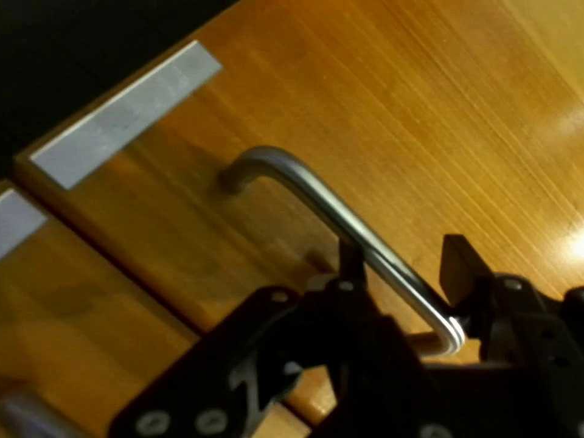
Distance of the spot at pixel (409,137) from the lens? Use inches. 9 inches from the camera.
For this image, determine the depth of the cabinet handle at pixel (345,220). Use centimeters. 15 centimeters or so.
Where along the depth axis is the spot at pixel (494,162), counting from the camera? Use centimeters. It's roughly 25 centimeters from the lens.
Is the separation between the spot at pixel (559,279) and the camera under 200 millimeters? No.
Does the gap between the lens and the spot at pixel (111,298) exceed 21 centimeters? No.
